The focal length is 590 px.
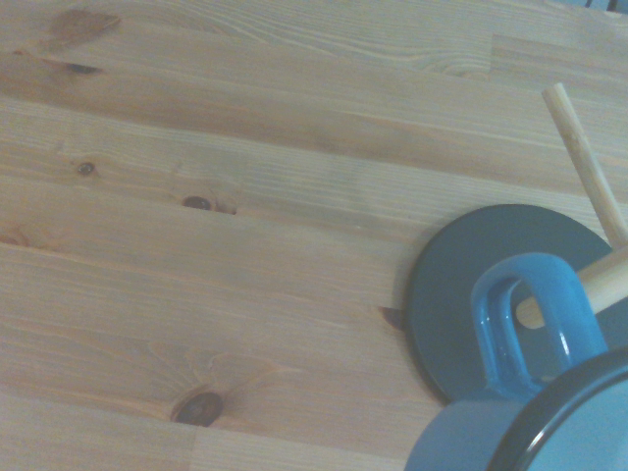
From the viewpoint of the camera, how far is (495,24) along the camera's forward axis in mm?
466

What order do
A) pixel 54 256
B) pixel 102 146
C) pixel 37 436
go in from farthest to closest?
pixel 102 146
pixel 54 256
pixel 37 436

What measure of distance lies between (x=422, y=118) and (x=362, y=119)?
44 millimetres

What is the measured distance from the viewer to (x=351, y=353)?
0.381 meters

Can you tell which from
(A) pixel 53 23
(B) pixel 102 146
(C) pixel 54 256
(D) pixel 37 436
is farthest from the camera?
(A) pixel 53 23

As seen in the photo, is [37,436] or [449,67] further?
[449,67]

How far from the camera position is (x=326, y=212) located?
0.410m

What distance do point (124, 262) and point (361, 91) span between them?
0.685 feet

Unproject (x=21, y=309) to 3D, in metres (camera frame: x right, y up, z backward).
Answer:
(-0.182, -0.042, -0.376)

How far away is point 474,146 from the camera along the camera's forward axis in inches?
17.03

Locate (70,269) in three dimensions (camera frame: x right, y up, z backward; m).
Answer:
(-0.156, -0.017, -0.386)

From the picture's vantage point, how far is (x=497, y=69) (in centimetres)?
45.4

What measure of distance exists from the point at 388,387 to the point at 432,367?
0.031 metres

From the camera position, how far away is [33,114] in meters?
0.418

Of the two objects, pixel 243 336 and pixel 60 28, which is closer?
pixel 243 336

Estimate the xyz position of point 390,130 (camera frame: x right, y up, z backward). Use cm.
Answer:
(5.7, 8.2, -43.2)

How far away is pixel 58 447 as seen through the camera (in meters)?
0.354

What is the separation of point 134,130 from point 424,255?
0.219 metres

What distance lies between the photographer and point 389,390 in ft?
1.231

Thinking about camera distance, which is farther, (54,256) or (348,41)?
(348,41)

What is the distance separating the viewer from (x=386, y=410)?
0.371 metres

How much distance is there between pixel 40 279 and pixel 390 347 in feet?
0.748

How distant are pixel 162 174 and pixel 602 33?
356 mm
